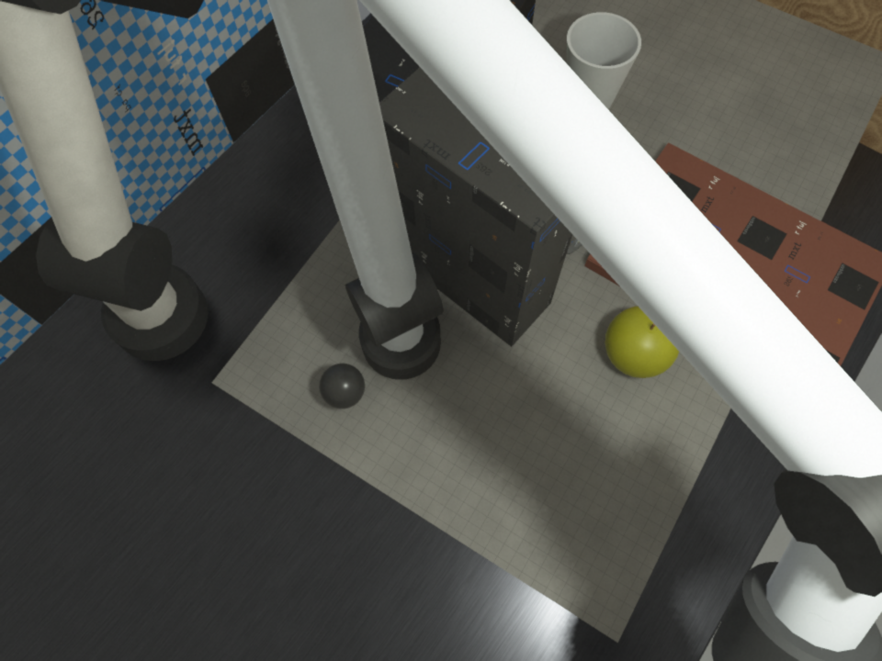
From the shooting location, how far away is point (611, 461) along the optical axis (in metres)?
0.61

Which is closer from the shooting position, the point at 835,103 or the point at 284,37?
the point at 284,37

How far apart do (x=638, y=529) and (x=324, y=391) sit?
286 mm

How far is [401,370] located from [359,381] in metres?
0.04

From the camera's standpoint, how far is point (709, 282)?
26.3 cm

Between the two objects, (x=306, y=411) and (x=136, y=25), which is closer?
(x=306, y=411)

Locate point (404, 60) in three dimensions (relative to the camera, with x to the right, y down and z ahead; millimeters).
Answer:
(-34, -251, 655)

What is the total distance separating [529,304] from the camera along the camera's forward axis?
588 mm

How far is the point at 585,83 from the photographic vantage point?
2.292 ft

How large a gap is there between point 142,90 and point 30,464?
48.4 centimetres

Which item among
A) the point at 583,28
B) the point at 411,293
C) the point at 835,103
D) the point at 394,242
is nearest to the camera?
the point at 394,242

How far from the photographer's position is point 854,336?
632 mm

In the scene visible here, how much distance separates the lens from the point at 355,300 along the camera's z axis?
1.773 feet

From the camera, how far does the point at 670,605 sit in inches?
22.07

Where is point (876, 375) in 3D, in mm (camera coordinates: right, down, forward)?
(842, 86, 1364)

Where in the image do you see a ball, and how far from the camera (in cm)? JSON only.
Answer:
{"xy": [342, 386], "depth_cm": 59.4}

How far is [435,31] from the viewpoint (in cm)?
26.4

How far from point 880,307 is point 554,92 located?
54.7 cm

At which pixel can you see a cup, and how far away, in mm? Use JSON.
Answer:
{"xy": [603, 50], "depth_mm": 731}
